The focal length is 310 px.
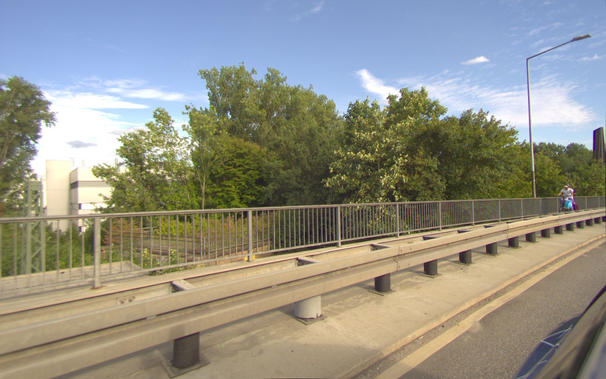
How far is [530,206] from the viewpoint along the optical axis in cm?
1555

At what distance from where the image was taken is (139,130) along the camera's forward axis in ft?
101

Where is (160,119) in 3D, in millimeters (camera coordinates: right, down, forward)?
(-14329, -6587, 32347)

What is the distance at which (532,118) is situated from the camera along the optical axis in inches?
669

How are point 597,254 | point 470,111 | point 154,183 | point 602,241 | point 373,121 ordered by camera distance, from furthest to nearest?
point 154,183 > point 470,111 > point 373,121 > point 602,241 > point 597,254

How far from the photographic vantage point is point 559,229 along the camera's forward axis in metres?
10.0

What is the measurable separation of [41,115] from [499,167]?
290ft

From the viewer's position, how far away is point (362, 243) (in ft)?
62.2

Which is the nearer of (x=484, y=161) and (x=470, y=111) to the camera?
(x=484, y=161)

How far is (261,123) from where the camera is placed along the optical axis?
180 ft

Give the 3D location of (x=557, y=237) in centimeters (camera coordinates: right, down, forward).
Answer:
(730, 141, 885)

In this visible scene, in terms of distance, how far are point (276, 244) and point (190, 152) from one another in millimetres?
14548

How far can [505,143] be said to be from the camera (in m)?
21.4

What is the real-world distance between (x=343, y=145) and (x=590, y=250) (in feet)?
56.5

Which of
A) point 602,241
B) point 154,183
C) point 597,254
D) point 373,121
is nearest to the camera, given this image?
point 597,254

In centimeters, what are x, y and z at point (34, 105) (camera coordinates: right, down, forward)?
(-6275, -1842, 7434)

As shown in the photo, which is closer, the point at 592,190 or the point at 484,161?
the point at 484,161

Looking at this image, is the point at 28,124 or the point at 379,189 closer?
the point at 379,189

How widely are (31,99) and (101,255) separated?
71.5 metres

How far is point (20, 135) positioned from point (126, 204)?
6433 centimetres

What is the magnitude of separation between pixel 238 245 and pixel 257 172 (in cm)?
1708

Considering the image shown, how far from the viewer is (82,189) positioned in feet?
259

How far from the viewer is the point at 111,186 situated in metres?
29.5
